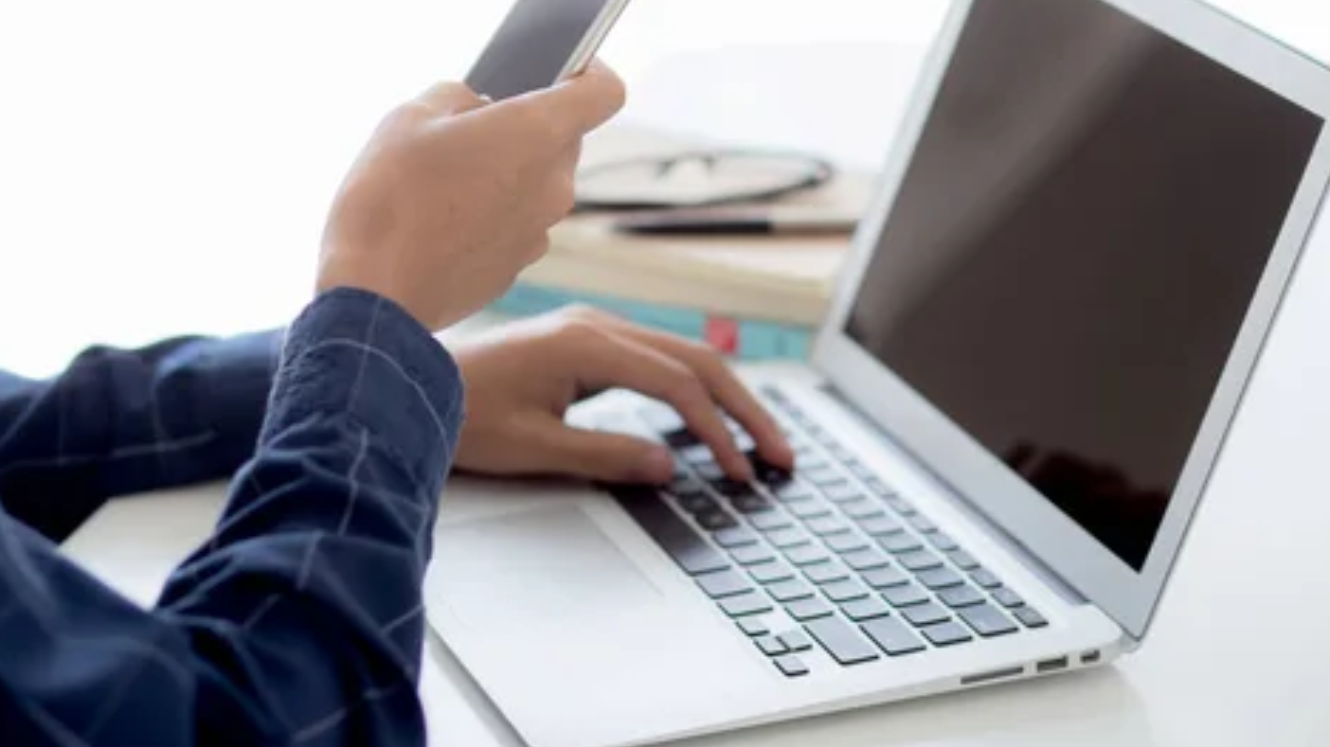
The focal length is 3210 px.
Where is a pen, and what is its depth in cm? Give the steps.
Position in the image: (737, 222)
Opposite edges: (615, 222), (856, 222)
Span in the image = 856 − 615 = 241 px
Physical span ≈ 10.1 cm
Distance = focal length × physical span ÷ span in the image = 3210 × 10.1 ÷ 241 = 134.5 cm
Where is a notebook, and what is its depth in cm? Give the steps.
Position in the image: (694, 265)
Opposite edges: (532, 265), (836, 274)
Span in the image = √((836 − 532)² + (274 − 265)²) = 304 px
Physical span ≈ 12.5 cm
Distance = focal length × physical span ÷ span in the image = 3210 × 12.5 ÷ 304 = 132.0 cm
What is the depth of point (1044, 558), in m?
1.118
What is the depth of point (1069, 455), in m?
1.126
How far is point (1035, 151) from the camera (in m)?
1.191
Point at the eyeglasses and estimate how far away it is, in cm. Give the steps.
Position in the image: (697, 180)
Opposite edges: (575, 188), (831, 168)
Span in the image = √((831 − 575)² + (188 − 168)²) = 257 px
Physical span ≈ 11.2 cm
Distance = focal length × physical span ÷ span in the image = 3210 × 11.2 ÷ 257 = 139.9 cm
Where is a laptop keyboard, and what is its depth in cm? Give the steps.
Position in the image: (819, 555)
Opposite edges: (615, 492), (1041, 623)
Span in the image = √((1041 − 615)² + (623 − 492)²) = 446 px
Physical span ≈ 15.5 cm
Distance = focal length × physical span ÷ span in the image = 3210 × 15.5 ÷ 446 = 111.6 cm
